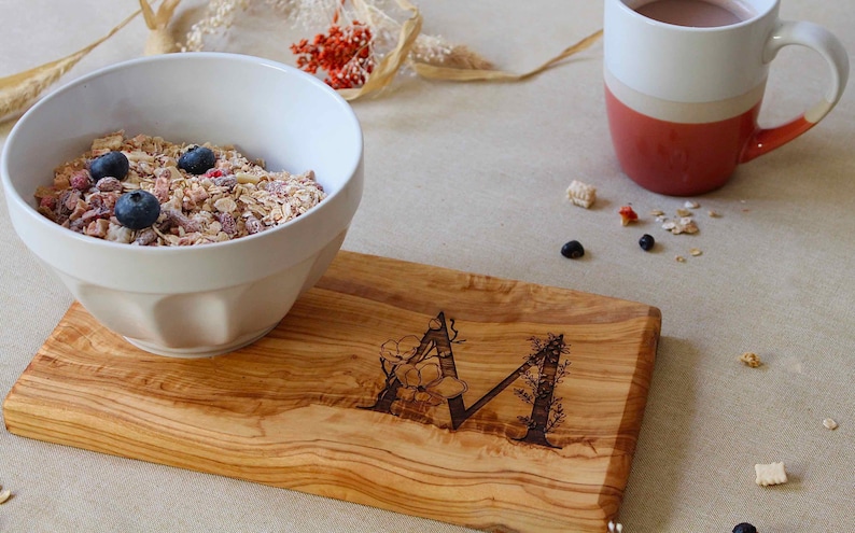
the bowl base vs the red berry cluster at <338, 55> nearer:
bowl base
the red berry cluster at <338, 55> width, estimated (centimetres):
4.3
the mug handle width across (centimetres):
3.8
the red berry cluster at <338, 55> / the bowl base at <200, 349> distance (centimetres):
24.6
range to the mug handle (centimetres):
70.0
the mug handle measured length (centimetres):
7.0
